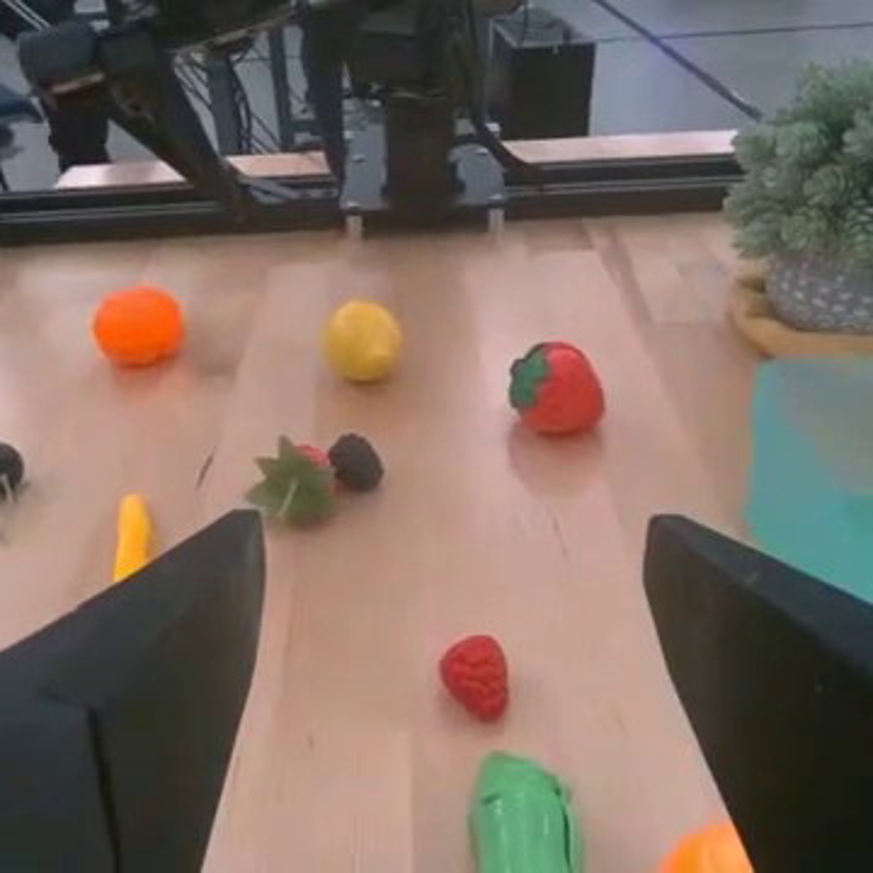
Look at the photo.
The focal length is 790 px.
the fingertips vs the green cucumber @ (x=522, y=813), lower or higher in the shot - higher
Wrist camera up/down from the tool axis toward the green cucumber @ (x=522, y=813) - down
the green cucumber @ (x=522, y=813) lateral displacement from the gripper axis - 3 cm right
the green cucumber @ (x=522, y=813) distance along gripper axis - 7 cm
